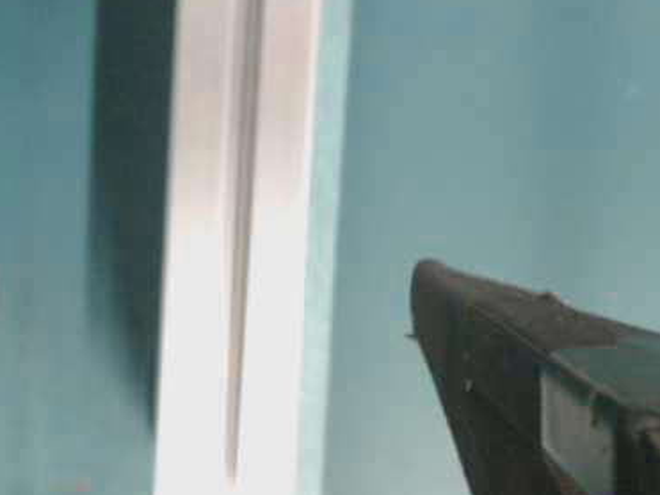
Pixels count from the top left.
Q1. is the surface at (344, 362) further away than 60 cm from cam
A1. no

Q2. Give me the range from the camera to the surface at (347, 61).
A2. The distance between the lens and the surface at (347, 61) is 31.1 cm.

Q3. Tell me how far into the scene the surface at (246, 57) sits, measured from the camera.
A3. The picture puts the surface at (246, 57) at a depth of 25.7 cm.

